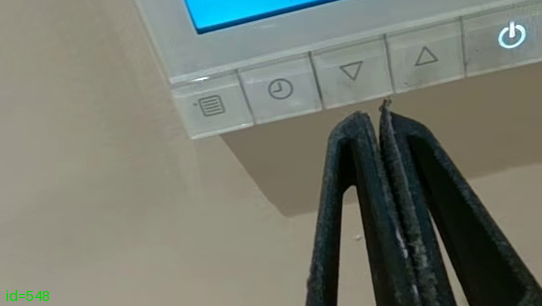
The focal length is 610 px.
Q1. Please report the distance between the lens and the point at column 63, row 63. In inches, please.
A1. around 5.9 in

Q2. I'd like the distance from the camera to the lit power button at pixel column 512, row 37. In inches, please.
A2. around 5.0 in

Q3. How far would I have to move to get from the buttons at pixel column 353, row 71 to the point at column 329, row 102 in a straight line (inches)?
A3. around 0.3 in

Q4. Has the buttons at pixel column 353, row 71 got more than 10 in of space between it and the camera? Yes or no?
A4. no

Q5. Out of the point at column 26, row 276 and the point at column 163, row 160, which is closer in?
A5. the point at column 163, row 160

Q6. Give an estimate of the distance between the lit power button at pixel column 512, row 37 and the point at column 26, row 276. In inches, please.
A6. around 6.2 in

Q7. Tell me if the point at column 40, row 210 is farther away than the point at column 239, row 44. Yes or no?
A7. yes

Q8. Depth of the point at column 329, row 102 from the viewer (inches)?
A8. around 5.3 in

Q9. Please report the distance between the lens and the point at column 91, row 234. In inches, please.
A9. around 7.2 in

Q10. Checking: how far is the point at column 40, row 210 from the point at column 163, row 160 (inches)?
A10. around 1.6 in

